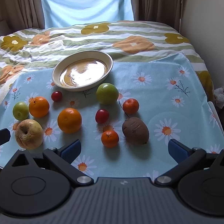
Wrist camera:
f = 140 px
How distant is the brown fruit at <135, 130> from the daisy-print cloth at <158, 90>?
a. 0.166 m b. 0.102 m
a. 0.166 m
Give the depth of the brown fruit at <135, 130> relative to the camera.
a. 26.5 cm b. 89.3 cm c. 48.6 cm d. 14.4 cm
a. 26.5 cm
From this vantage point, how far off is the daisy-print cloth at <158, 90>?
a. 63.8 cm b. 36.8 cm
b. 36.8 cm
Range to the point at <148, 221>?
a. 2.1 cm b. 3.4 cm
b. 3.4 cm
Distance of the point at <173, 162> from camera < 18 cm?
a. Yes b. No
b. No
